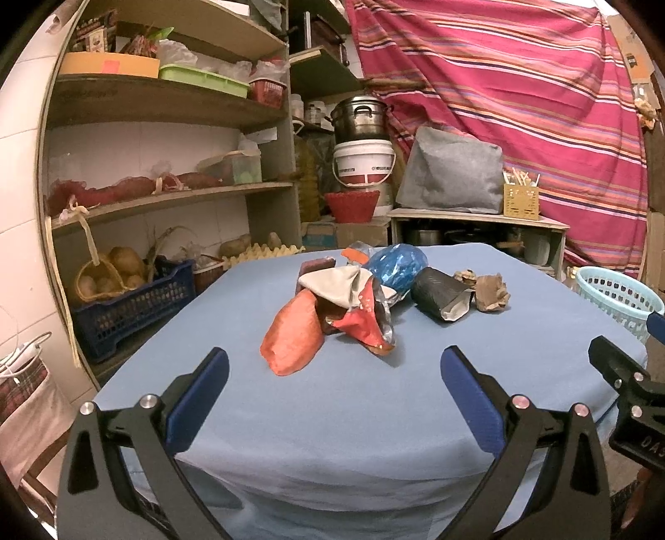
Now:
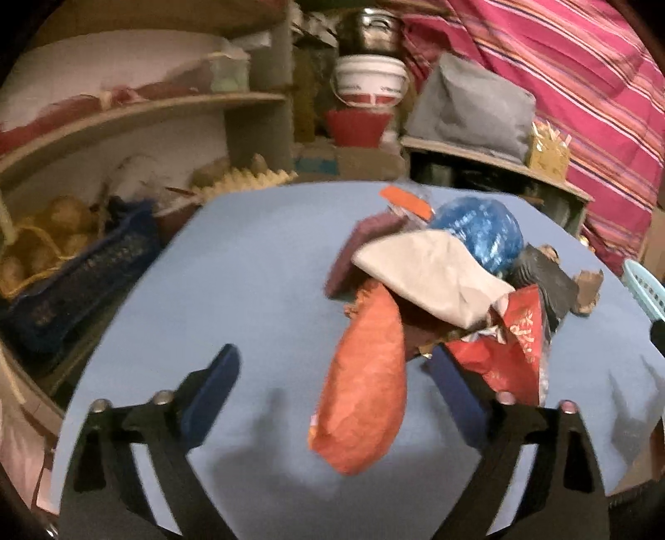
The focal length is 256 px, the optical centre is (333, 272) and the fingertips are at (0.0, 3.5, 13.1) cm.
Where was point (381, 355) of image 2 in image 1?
[301, 318]
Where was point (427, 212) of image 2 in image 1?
[364, 263]
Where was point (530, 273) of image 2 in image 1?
[423, 283]
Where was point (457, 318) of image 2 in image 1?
[346, 303]
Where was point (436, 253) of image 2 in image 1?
[343, 275]
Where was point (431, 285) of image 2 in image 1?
[334, 289]
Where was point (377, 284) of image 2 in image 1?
[305, 289]
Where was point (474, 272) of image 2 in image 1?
[362, 282]
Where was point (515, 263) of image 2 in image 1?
[414, 280]
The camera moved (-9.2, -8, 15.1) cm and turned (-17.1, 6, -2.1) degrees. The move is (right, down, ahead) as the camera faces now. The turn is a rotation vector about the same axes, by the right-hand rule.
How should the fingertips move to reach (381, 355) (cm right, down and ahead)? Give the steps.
Same point in image 1: (301, 318)
Lens distortion: small
With the camera's turn undone = (301, 318) rotated by (17.1, -6, 2.1) degrees = (273, 239)
Shift in y = 239 - 355 = -116 px
Pixels from centre = 239 - 272 = -33 px
Depth = (focal length × move down - pixels from centre × move ahead) / shift = (256 × (-8) - (-33) × 15.1) / (-116) = (-2048 - (-498.3)) / (-116) = -1549.7 / (-116) = 13.4 cm
Right of the camera ≈ 2.7 cm
Down from the camera ≈ 4.5 cm
Offset = (right, down, depth) - fingertips = (2.7, 4.5, 13.4) - (0.0, 3.5, 13.1) = (2.7, 1.0, 0.3) cm
Would closing now pinch that exact spot? maybe
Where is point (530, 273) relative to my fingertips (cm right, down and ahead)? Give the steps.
Same point in image 1: (423, 283)
Lens distortion: too large to triangulate
Depth ≈ 17.9 cm
Right of the camera ≈ 17.7 cm
Down from the camera ≈ 0.0 cm
Offset = (right, down, depth) - fingertips = (17.7, 0.0, 17.9) - (0.0, 3.5, 13.1) = (17.7, -3.5, 4.8) cm
Would closing now pinch that exact spot? no
